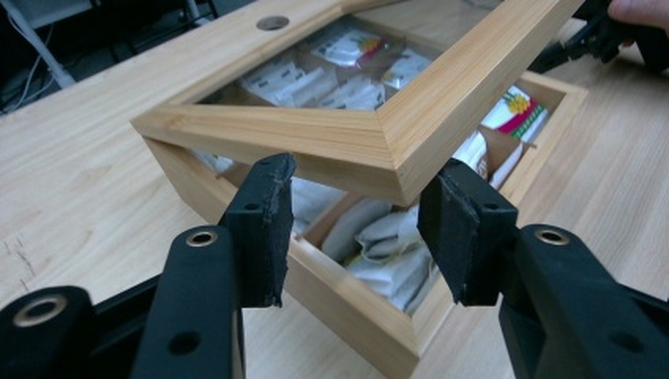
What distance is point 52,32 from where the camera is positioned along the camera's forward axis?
1.627 metres

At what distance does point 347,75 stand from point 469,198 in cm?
22.0

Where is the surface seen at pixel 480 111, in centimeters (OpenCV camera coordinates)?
(4.9, -2.6, 11.2)

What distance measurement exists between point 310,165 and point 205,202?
5.63 inches

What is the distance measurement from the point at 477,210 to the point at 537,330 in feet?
0.088

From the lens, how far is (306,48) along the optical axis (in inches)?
12.20

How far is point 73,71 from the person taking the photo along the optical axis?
1654 mm

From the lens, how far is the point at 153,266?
10.07 inches

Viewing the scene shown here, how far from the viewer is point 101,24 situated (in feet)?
5.652

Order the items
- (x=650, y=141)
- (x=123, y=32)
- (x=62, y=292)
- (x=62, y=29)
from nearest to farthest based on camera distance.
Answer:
1. (x=62, y=292)
2. (x=650, y=141)
3. (x=123, y=32)
4. (x=62, y=29)

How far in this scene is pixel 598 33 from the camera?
33.1 centimetres

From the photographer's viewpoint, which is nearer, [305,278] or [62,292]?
[62,292]

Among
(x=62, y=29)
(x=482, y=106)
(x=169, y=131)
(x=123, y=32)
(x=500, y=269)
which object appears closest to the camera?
(x=500, y=269)

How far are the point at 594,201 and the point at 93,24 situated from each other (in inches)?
88.31

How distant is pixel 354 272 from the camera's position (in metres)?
0.192

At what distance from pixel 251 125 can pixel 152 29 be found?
2170 millimetres

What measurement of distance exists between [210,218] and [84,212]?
0.413 feet

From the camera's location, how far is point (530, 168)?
0.199 meters

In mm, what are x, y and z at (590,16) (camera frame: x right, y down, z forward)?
(277, -185, 364)

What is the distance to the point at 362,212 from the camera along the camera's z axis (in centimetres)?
20.8

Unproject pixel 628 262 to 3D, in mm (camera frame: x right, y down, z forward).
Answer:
(208, 52, 238)

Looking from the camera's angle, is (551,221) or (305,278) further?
(551,221)

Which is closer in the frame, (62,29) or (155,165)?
(155,165)
